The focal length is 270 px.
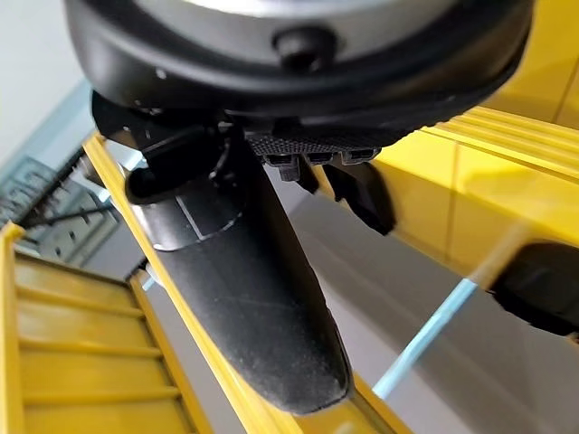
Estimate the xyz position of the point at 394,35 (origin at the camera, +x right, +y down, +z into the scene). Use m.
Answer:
(0.024, -0.042, 0.061)

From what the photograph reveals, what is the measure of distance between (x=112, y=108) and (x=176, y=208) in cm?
3.1

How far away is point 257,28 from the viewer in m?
0.060

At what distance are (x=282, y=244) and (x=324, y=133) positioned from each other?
36 millimetres

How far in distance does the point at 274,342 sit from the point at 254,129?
62 millimetres

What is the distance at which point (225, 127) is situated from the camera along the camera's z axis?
68mm

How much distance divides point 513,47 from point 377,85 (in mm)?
34

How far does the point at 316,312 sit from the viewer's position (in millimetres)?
85

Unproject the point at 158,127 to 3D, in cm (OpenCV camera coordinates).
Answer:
(-3.3, -2.5, 6.9)

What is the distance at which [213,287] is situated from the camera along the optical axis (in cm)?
7.2

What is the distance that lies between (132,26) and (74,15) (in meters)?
0.015

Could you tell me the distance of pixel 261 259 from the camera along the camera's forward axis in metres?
0.071

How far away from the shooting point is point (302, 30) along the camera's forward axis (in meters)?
0.060

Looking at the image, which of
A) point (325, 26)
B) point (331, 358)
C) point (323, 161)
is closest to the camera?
point (325, 26)

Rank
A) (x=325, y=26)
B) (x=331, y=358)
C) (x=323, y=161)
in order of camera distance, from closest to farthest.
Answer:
(x=325, y=26) → (x=331, y=358) → (x=323, y=161)

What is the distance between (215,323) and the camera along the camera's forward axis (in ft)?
0.258

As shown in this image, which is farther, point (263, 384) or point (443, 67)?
point (263, 384)

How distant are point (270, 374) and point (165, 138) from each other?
77mm

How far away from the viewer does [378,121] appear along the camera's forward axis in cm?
7.7

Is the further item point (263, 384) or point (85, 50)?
point (263, 384)

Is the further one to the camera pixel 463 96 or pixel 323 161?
pixel 323 161

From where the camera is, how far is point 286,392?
3.68 inches

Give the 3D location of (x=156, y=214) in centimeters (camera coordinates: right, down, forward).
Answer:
(-3.2, -0.3, 6.7)
